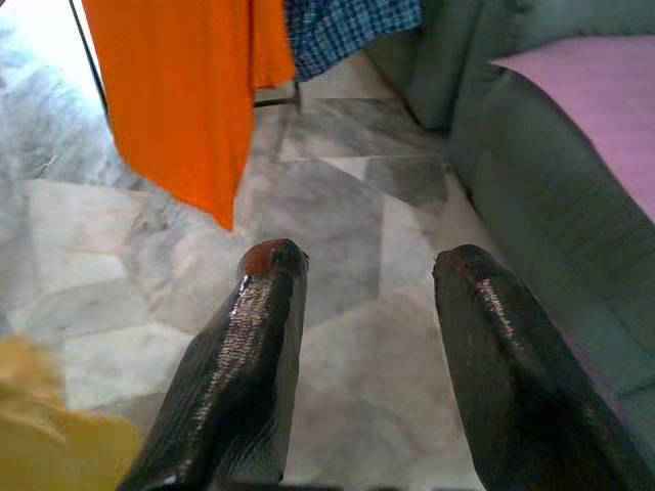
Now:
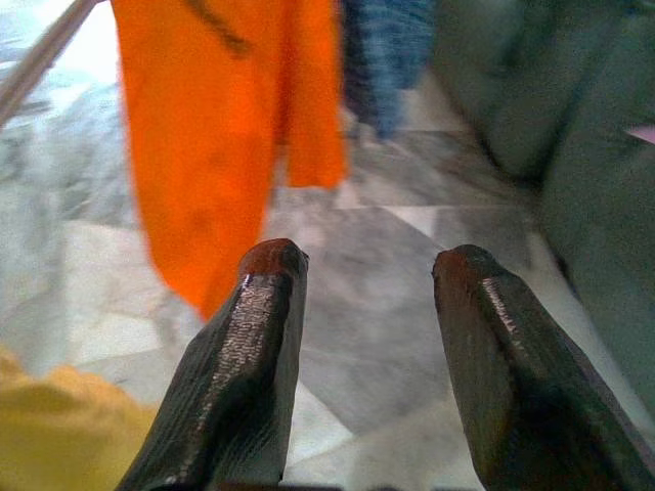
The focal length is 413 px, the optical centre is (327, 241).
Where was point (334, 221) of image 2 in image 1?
[277, 170]
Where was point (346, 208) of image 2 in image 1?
[288, 160]
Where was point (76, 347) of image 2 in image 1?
[47, 280]
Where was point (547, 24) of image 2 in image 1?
out of view
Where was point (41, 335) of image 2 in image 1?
[12, 273]
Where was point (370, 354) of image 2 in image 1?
[313, 270]
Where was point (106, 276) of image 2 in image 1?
[72, 223]
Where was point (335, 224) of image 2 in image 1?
[278, 173]
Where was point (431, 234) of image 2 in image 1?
[363, 178]
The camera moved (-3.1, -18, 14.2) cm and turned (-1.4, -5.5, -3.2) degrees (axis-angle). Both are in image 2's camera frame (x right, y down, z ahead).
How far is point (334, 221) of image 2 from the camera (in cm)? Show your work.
Same point in image 1: (277, 170)
Lens distortion: small
With the camera's turn undone = (277, 170) rotated by (1.4, 5.5, 3.2) degrees = (321, 158)
Shift in y = 158 - 221 = -63 px
Pixels from centre = 158 - 241 = -83 px
Depth = (focal length * move down - pixels from centre * move ahead) / shift = (413 * (-18) - (-83) * 14.2) / (-63) = (-7434 - (-1178.6)) / (-63) = -6255.4 / (-63) = 99.3 cm
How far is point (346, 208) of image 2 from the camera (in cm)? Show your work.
Same point in image 1: (288, 160)
Lens distortion: small
With the camera's turn undone = (288, 160) rotated by (1.4, 5.5, 3.2) degrees = (333, 149)
Shift in y = 149 - 208 = -59 px
Pixels from centre = 149 - 241 = -92 px
Depth = (focal length * move down - pixels from centre * move ahead) / shift = (413 * (-18) - (-92) * 14.2) / (-59) = (-7434 - (-1306.4)) / (-59) = -6127.6 / (-59) = 103.9 cm
